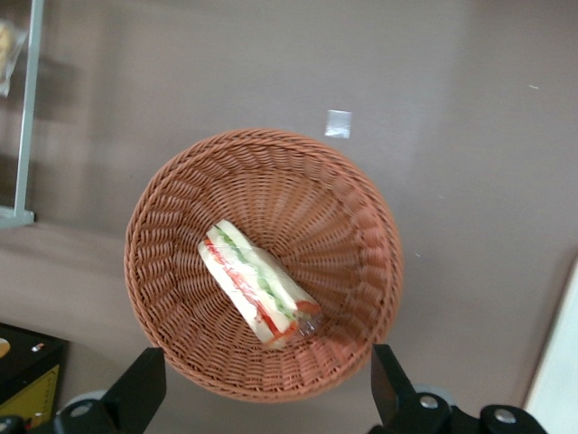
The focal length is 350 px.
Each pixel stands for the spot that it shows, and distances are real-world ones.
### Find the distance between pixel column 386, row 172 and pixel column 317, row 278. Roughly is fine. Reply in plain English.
~145 mm

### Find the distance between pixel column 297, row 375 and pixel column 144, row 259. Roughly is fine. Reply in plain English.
~214 mm

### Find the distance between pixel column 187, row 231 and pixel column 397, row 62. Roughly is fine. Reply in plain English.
~305 mm

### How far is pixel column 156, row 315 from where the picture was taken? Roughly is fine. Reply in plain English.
Depth: 394 mm.

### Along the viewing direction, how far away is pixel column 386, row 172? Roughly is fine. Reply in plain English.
401 mm.

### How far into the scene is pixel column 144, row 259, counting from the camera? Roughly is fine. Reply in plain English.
About 385 mm from the camera.

